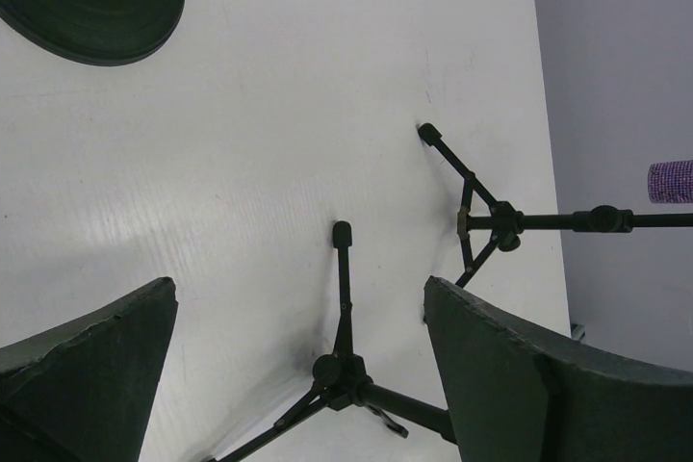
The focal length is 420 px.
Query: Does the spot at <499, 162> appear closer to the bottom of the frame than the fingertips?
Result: no
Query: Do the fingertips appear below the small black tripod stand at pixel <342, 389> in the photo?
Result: no
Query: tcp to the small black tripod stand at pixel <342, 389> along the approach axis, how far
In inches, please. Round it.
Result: 1
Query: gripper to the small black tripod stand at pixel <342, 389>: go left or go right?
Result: right
